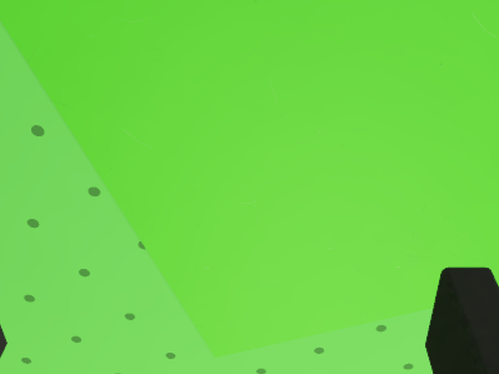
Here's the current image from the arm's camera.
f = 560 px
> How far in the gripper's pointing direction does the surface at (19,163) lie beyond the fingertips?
195 mm
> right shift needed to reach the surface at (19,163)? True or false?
False
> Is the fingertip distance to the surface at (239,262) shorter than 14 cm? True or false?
False
